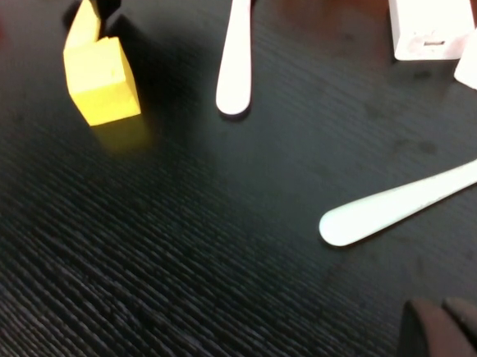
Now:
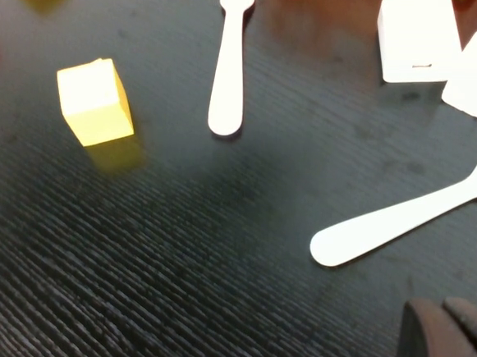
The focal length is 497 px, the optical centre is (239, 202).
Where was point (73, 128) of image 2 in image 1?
[80, 107]
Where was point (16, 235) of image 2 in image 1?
[24, 215]
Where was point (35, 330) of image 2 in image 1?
[44, 309]
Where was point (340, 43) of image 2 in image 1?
[350, 21]
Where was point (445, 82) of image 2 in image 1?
[457, 60]
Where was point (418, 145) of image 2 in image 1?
[429, 124]
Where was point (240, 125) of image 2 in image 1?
[248, 105]
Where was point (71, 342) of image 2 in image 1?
[79, 321]
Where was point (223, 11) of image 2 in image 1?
out of view
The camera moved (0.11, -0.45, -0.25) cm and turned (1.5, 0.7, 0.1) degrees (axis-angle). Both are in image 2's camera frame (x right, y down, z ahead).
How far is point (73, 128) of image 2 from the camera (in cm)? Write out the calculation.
In image 1: (80, 107)
Lens distortion: small
With the camera's turn undone = (80, 107) rotated by (-1.5, -0.7, -0.1) degrees = (74, 120)
Shift in y = 120 - 128 = -8 px, too small to triangulate
Estimated depth ≈ 32.0 cm
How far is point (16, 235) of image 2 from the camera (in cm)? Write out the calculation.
In image 1: (24, 215)
Lens distortion: small
With the camera's turn undone = (24, 215) rotated by (-1.5, -0.7, -0.1) degrees = (17, 229)
Shift in y = 229 - 235 = -6 px, too small to triangulate
Estimated depth ≈ 31.3 cm
